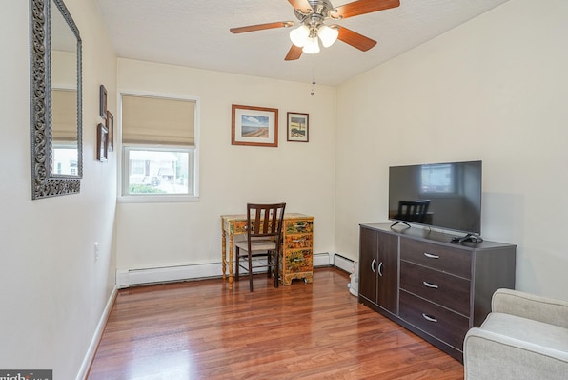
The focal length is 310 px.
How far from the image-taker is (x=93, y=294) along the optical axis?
7.57ft

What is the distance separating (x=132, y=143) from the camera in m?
3.75

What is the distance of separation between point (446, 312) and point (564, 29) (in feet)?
6.75

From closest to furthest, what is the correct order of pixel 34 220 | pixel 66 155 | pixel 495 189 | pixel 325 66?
pixel 34 220
pixel 66 155
pixel 495 189
pixel 325 66

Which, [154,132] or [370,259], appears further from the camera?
[154,132]

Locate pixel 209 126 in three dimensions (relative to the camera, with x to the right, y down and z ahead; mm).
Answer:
(-957, -814, 4035)

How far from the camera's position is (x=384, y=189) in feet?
11.8

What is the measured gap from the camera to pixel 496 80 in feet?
7.82

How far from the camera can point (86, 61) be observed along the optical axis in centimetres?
208

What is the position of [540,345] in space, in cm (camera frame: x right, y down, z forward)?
(116, 70, 139)

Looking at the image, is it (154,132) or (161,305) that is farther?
(154,132)

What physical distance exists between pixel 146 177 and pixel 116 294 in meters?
1.36

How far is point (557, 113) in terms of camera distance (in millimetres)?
2001

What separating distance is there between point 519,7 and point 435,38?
2.49 ft

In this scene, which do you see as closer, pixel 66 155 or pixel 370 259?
pixel 66 155

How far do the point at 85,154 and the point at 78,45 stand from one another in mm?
627

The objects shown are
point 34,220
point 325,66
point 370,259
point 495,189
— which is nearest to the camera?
point 34,220

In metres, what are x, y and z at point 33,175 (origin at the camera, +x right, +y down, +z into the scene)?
(-0.93, -0.05, 1.18)

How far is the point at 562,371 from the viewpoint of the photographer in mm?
1200

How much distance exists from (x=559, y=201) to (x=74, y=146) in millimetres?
2929

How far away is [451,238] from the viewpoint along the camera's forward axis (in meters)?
2.47

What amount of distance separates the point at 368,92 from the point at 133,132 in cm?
290

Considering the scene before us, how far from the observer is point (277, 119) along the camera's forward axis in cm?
434
